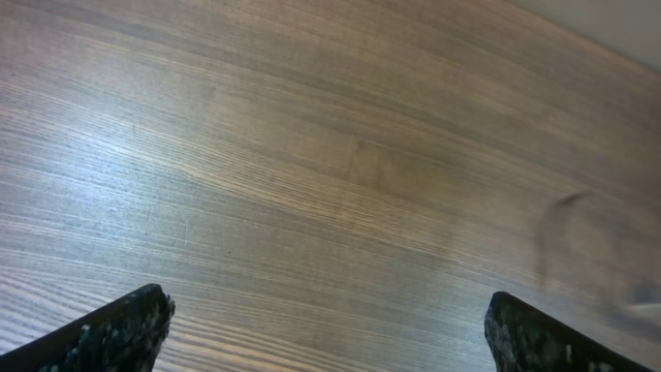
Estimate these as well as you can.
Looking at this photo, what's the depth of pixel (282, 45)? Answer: around 38.0 centimeters
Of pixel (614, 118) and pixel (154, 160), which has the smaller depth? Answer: pixel (154, 160)
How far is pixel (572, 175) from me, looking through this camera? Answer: around 44.2 centimeters
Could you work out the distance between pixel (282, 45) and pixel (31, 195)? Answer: around 28.2 centimeters
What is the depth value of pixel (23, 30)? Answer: around 31.9 centimeters
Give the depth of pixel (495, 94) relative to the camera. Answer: around 43.8 centimeters
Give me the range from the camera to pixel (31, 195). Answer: around 29.2 centimeters
